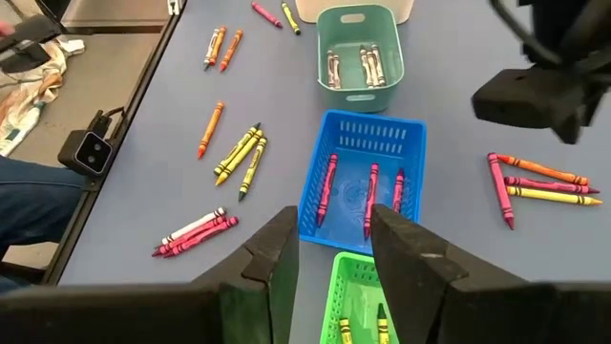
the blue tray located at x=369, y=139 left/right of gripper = right
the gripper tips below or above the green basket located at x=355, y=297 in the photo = above
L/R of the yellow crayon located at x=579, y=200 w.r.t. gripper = right
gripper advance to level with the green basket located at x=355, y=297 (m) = 0.150
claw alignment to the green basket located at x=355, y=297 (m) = 0.042 to the right and 0.172 down
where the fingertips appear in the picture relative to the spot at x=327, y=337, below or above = above
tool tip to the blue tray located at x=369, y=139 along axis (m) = 0.260
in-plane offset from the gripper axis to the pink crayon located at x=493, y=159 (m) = 0.208 to the right and 0.057 down
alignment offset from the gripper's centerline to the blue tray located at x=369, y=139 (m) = 0.068 to the right and 0.038 down
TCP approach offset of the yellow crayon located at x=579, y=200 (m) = 0.198
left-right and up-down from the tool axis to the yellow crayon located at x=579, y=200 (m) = 0.281 to the right and 0.087 down
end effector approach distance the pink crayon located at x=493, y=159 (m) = 0.242
